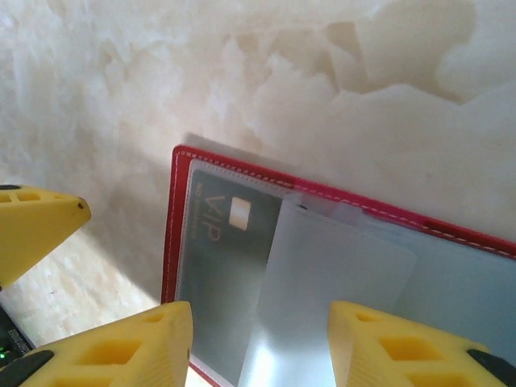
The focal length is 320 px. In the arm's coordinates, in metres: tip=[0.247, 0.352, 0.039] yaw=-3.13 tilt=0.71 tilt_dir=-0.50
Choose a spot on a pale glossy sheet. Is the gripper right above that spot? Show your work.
Pale glossy sheet: pixel (322, 275)
Where the gripper would land: (282, 301)
Error right in the picture ≈ 0.013 m
Error up in the picture ≈ 0.011 m
Picture right, in the arm's axes = (cos(yaw), sin(yaw)) = (cos(-3.13), sin(-3.13)) = (-1.000, -0.012)
Picture up, in the arm's axes = (-sin(yaw), cos(yaw)) = (0.012, -1.000)
Move = error right × picture right + error up × picture up = 0.013 × (-1.000, -0.012) + 0.011 × (0.012, -1.000) = (-0.013, -0.011) m
Target = tip + move = (0.247, 0.352) + (-0.013, -0.011) = (0.234, 0.341) m
Length of the move = √((-0.013)² + (-0.011)²) = 0.017 m
Lined up (within 0.02 m)? 0.017 < 0.02, so yes
